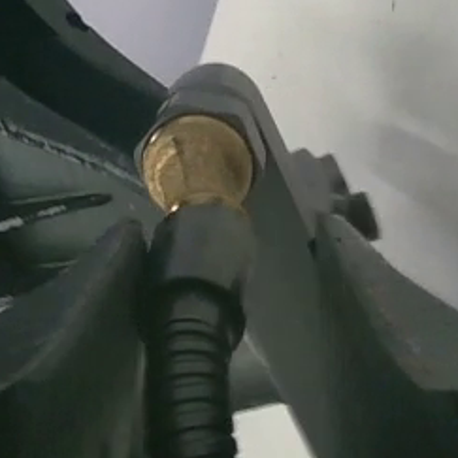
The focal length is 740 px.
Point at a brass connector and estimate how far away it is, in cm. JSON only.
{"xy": [198, 161], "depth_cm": 16.0}
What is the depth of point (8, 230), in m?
0.208
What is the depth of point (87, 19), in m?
0.693
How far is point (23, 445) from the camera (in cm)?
6.6
